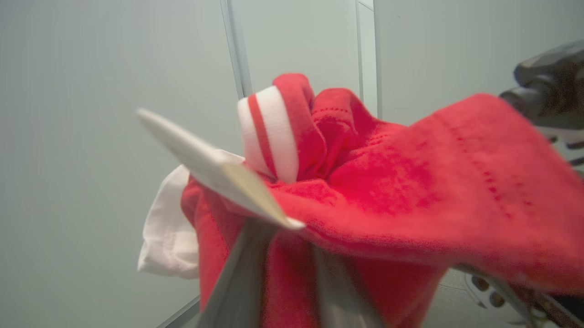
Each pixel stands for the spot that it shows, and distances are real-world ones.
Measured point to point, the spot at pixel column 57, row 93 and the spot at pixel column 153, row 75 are 203 mm apart.
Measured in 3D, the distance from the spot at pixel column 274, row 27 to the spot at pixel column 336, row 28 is 499 mm.
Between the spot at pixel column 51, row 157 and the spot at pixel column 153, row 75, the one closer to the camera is the spot at pixel column 51, row 157.
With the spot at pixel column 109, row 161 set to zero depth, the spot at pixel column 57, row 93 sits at -84 mm.
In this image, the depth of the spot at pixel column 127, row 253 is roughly 557 mm.
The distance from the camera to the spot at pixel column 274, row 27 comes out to 880 mm.
